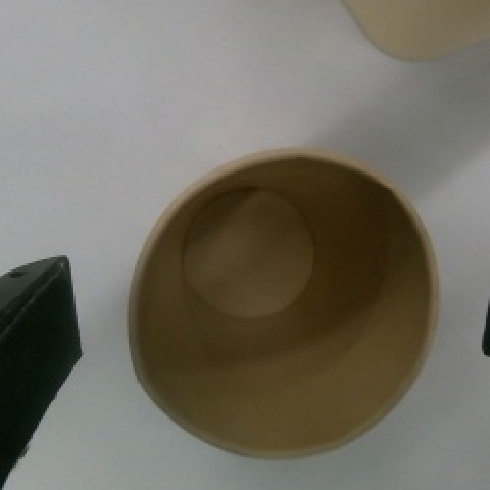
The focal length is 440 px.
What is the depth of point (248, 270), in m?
0.180
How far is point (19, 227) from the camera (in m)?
0.172
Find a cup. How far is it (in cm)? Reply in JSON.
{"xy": [284, 307], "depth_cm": 18.1}
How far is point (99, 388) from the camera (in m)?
0.186
